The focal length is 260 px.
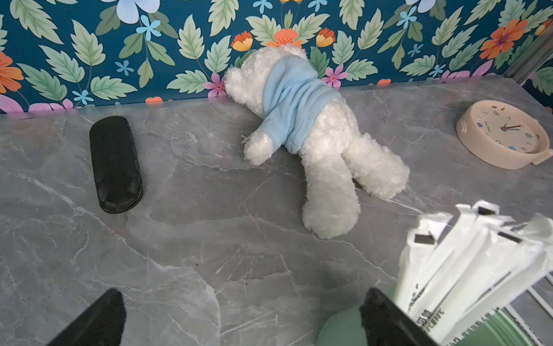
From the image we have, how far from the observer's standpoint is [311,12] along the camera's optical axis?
43.0 cm

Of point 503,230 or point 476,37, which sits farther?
point 476,37

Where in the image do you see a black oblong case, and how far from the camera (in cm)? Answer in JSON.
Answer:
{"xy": [115, 160], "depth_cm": 35.4}

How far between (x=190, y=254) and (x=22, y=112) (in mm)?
405

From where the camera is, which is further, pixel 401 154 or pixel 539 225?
pixel 401 154

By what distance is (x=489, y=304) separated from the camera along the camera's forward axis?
0.516 ft

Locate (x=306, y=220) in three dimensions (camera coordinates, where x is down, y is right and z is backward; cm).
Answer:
(5.9, 3.7, -36.4)

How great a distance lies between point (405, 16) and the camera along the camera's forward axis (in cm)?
48.9

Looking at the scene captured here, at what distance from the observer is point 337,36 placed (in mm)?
478

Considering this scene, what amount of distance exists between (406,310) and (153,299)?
0.910 ft

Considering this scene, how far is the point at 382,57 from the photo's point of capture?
542 millimetres

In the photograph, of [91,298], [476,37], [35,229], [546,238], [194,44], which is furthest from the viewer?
[476,37]

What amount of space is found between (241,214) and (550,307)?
16.03 inches

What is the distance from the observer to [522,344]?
0.193 meters

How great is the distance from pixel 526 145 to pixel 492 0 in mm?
256

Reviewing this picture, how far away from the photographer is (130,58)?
0.402 metres

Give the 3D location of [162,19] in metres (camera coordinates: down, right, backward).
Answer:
(-0.223, -0.177, -0.374)

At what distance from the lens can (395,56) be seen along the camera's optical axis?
549mm
